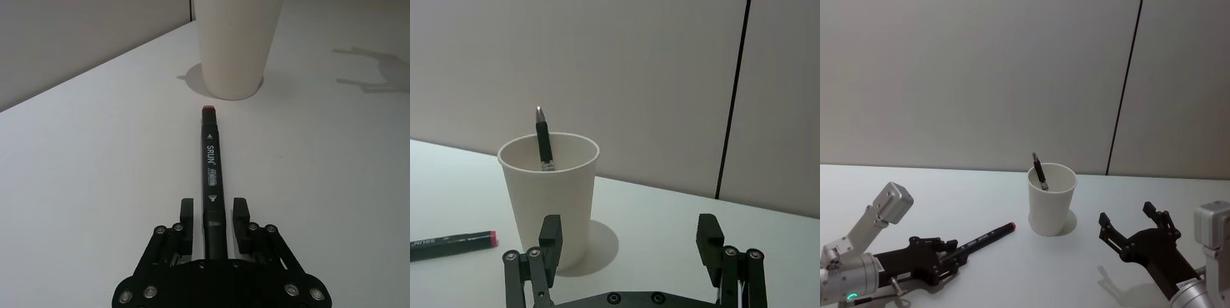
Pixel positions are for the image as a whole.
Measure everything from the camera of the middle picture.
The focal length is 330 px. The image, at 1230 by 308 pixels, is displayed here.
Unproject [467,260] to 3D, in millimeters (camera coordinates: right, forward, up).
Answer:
(-147, 320, -106)

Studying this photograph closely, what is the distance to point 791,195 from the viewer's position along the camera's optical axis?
0.411 m

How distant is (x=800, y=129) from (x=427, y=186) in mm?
485

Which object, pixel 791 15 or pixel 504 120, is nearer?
pixel 791 15

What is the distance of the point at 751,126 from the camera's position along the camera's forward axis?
0.395m

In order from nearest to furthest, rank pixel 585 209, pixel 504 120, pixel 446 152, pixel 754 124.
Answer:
1. pixel 585 209
2. pixel 754 124
3. pixel 504 120
4. pixel 446 152

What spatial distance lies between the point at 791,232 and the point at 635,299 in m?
0.327

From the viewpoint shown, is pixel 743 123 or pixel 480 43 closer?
pixel 743 123

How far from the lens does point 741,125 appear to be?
0.399 meters

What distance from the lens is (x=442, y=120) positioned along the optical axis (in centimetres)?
56.0

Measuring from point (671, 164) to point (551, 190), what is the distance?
0.229 m

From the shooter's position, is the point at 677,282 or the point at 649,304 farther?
the point at 677,282

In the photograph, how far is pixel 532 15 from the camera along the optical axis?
43.3 cm

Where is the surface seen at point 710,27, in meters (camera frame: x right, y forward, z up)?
(0.107, 0.369, 0.143)

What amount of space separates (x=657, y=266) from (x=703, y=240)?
17.6 cm

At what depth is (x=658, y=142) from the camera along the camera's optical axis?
0.443 metres

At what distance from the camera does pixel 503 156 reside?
0.287 m

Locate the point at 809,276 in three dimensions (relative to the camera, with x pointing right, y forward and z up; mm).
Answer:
(187, 316, -118)

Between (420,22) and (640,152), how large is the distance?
0.393 m

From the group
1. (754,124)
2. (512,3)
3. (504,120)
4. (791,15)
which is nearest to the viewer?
(791,15)

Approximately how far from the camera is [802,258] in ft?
1.113

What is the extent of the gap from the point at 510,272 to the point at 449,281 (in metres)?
0.198

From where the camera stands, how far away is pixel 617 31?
1.327 ft
